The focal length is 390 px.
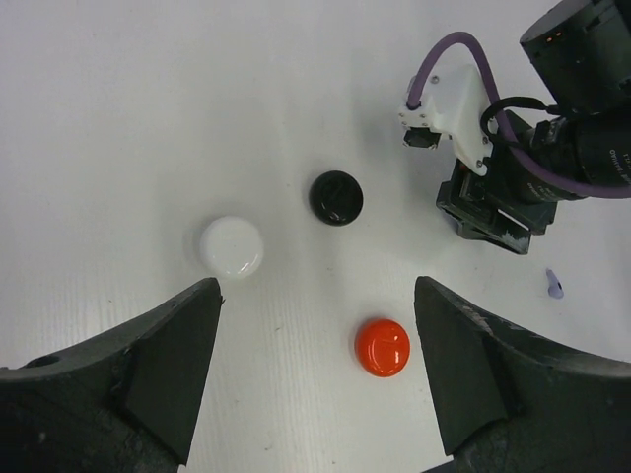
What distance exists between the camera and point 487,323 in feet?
0.319

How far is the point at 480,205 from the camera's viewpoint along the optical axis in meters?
0.294

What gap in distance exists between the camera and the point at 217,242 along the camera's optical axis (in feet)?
0.961

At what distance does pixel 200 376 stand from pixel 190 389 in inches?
0.40

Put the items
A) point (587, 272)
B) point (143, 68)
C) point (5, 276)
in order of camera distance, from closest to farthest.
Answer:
point (5, 276)
point (143, 68)
point (587, 272)

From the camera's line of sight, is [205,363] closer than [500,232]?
Yes

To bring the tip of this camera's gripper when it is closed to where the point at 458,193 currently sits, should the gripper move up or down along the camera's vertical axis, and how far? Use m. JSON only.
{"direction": "up", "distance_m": 0.051}

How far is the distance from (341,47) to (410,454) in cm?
38.9

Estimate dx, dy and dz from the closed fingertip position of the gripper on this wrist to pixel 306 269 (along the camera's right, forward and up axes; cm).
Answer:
(-1.1, 18.1, -1.0)

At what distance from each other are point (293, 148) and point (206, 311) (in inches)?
9.35

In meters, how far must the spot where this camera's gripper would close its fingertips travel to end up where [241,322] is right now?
0.173

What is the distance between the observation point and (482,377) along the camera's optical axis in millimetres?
87

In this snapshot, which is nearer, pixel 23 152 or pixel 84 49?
pixel 23 152

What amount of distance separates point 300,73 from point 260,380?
0.274m

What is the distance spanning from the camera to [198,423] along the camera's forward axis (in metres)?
0.280

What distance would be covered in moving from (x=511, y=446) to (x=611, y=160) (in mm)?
215

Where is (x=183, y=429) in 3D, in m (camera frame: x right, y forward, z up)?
(-0.040, 0.109, -0.056)

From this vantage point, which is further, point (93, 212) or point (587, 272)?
point (587, 272)

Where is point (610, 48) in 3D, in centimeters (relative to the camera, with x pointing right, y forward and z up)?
(14.6, 19.2, 9.4)

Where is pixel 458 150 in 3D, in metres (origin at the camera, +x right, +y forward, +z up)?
(0.095, 0.266, 0.059)

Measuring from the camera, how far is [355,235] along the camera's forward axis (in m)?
0.353

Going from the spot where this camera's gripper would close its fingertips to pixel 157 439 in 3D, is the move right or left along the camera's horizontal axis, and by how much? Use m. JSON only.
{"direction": "left", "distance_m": 0.037}

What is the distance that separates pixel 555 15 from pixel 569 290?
0.345 metres

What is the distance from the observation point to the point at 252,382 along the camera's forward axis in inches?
11.77

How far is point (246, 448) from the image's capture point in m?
0.290

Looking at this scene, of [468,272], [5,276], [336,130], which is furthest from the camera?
[468,272]

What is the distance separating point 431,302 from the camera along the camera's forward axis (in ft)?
0.411
